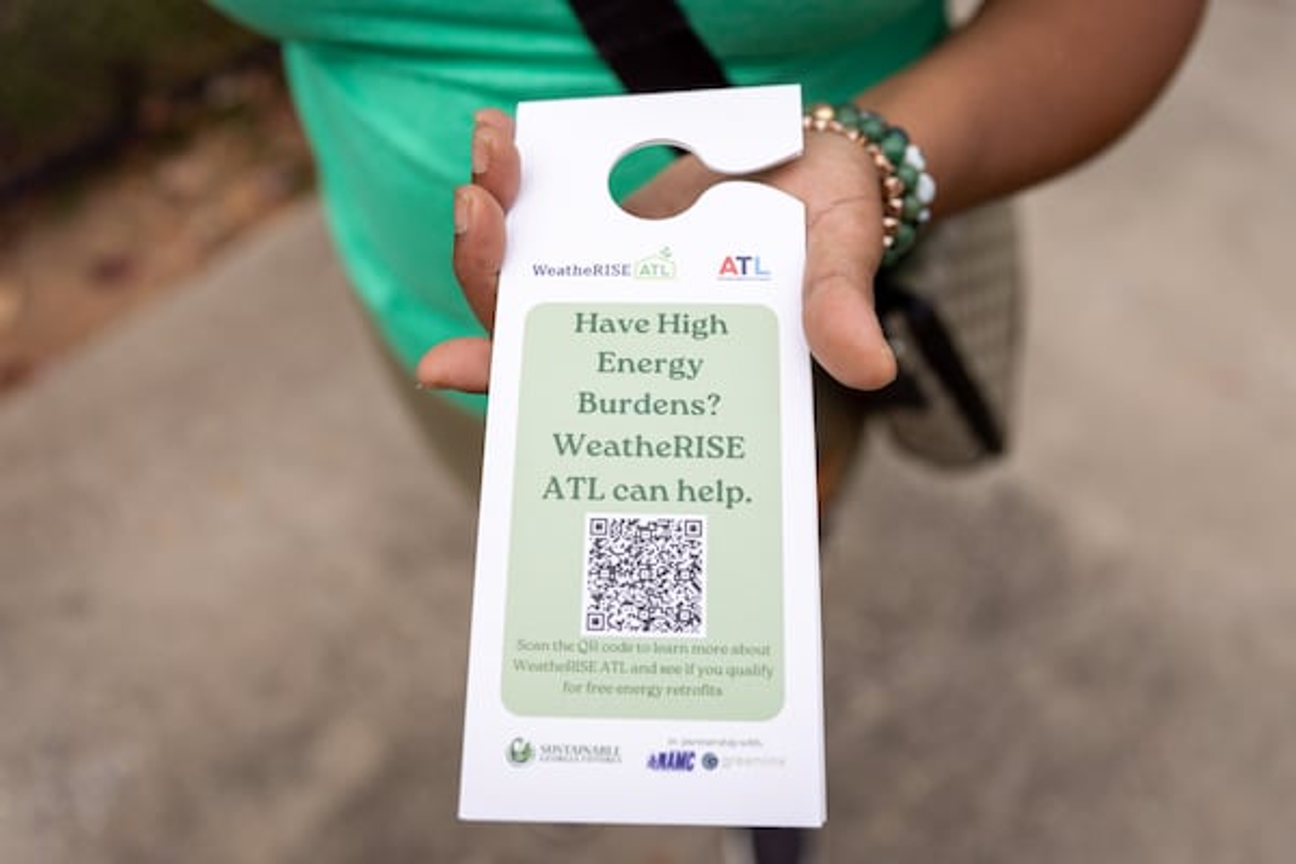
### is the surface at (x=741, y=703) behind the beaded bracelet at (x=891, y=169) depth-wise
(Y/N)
N

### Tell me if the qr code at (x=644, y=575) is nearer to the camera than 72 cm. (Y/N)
Y

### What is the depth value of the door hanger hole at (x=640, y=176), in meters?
The depth is 0.511 m.

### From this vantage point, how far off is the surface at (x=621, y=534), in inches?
Roughly 16.8 in from the viewpoint.

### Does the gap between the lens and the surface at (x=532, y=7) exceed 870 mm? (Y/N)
N

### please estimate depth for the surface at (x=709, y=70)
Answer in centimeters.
That's 48.8 cm.

